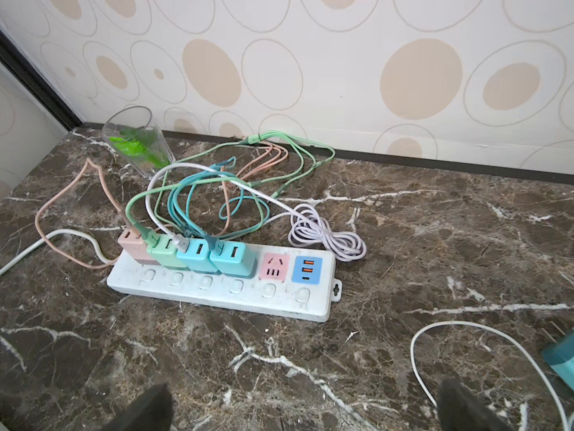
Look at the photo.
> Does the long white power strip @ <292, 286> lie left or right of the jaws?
left
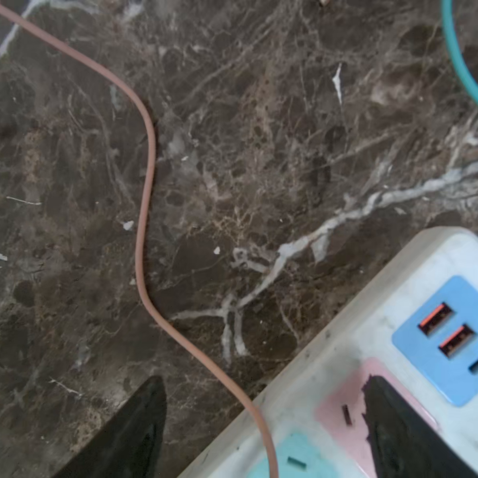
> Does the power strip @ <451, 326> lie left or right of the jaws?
right
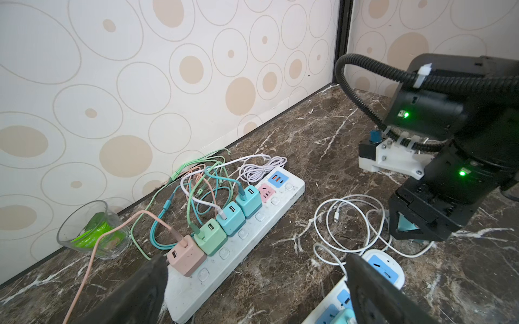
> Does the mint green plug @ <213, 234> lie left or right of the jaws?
left
